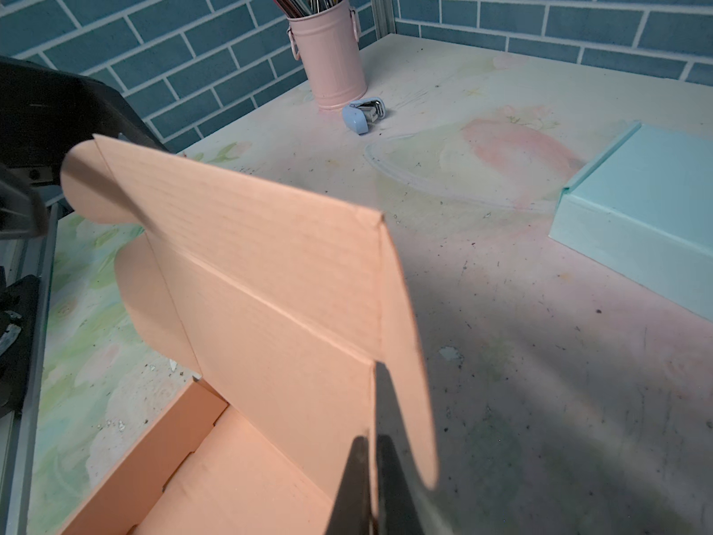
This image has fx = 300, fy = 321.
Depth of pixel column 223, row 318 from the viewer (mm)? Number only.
144
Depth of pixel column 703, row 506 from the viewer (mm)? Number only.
135
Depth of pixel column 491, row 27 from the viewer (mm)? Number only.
520
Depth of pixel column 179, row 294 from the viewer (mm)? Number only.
171
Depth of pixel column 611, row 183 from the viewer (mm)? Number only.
215
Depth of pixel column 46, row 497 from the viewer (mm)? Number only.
230
